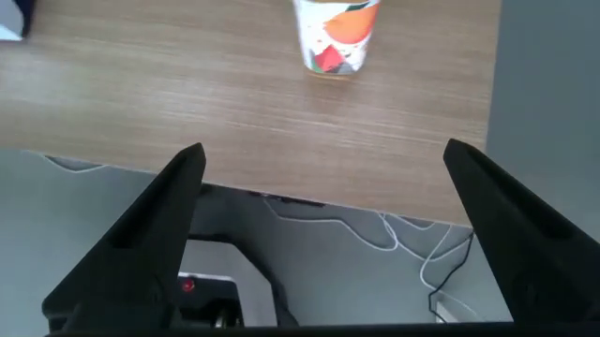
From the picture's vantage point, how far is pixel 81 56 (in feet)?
1.132

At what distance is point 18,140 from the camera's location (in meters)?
0.336

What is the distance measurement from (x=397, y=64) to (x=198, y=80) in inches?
8.61

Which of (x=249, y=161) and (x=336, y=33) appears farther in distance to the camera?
(x=249, y=161)

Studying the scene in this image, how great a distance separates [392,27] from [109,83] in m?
0.321

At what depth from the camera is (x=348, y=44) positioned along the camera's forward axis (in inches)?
10.14

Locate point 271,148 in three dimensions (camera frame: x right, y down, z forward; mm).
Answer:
(-29, -19, 322)

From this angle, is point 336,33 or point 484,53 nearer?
point 336,33

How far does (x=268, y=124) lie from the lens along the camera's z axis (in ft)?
1.067

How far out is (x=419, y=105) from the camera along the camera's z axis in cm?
32.5

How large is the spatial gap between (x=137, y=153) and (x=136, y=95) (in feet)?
0.217

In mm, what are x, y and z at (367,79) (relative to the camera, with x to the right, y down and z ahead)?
(74, -95, 330)

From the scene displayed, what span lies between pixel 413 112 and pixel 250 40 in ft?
0.638

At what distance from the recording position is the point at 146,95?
33.5cm

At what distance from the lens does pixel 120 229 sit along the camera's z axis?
3.19 inches

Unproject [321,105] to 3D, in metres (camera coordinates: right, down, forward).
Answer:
(0.024, -0.065, 0.327)

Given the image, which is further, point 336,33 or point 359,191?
point 359,191

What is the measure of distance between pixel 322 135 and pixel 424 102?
0.115 m

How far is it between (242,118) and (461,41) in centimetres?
25.4

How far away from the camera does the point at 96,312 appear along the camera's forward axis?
61 millimetres

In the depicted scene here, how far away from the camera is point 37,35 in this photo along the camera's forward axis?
0.353 meters
